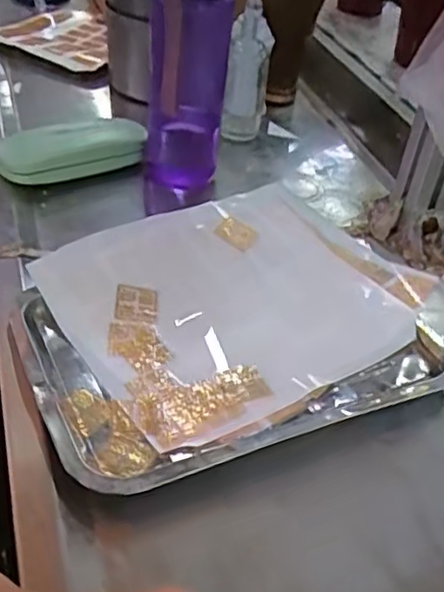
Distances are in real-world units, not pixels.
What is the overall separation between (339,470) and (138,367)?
0.162m

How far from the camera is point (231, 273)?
54.1 centimetres

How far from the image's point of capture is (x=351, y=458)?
16.16 inches

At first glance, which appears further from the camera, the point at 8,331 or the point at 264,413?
the point at 8,331

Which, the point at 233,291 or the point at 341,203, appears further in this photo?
the point at 341,203

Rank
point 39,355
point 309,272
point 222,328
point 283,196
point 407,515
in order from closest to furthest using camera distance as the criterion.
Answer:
1. point 407,515
2. point 39,355
3. point 222,328
4. point 309,272
5. point 283,196

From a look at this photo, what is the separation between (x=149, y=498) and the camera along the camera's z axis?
1.205ft

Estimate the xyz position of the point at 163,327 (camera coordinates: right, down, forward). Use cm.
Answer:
(-4.5, 2.7, 47.7)

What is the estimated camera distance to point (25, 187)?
619mm

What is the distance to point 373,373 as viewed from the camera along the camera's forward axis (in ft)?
1.535

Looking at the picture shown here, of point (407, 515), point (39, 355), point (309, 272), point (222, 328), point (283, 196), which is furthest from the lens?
point (283, 196)

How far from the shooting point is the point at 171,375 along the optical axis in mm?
453

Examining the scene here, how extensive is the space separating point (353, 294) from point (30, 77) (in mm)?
583

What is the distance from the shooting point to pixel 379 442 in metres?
0.422

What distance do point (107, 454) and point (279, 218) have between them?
0.301m

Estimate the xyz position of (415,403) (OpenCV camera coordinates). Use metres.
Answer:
(0.143, 0.081, 0.446)

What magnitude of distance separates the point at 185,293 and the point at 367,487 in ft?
0.691

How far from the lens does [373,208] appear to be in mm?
652

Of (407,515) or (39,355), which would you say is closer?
(407,515)

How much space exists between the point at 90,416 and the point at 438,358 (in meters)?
0.263

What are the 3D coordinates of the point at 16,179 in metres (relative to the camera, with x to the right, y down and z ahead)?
(-0.194, -0.105, 0.611)

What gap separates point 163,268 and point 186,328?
0.203 feet

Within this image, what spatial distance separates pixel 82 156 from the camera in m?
0.622
